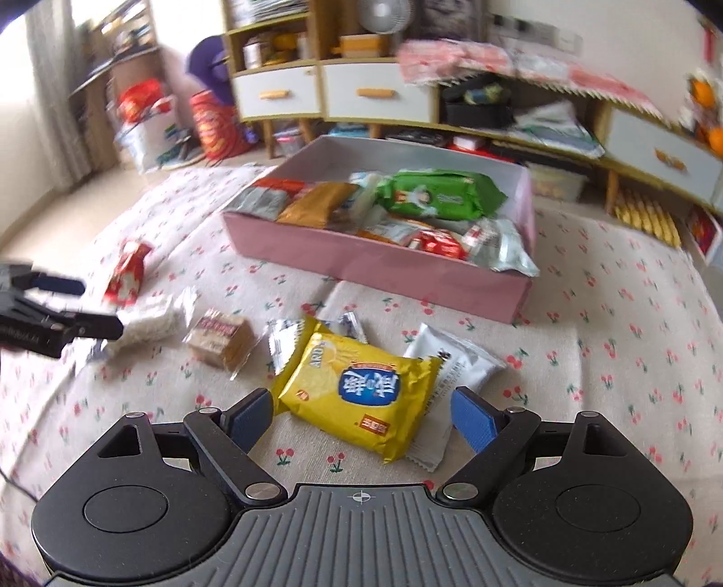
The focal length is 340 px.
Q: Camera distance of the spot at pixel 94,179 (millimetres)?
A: Around 1632 millimetres.
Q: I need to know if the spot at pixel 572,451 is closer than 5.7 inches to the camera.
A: yes
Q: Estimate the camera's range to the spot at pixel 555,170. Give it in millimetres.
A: Maybe 861 millimetres.
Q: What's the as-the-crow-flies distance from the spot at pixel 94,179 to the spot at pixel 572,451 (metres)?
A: Around 2.628 metres, point to point.
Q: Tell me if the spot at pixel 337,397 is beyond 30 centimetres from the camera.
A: no
